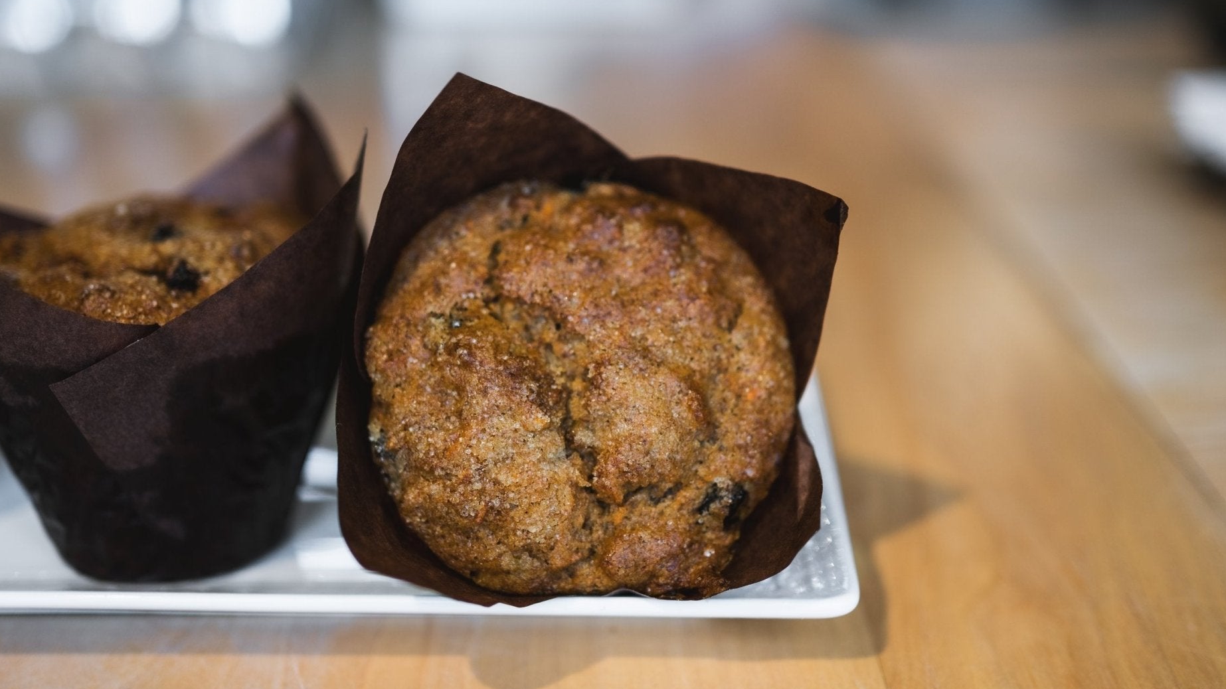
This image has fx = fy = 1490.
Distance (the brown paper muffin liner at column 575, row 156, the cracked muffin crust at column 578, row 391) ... 5 cm
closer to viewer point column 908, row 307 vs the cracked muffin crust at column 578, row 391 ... The cracked muffin crust at column 578, row 391
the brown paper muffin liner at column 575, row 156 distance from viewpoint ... 28 cm
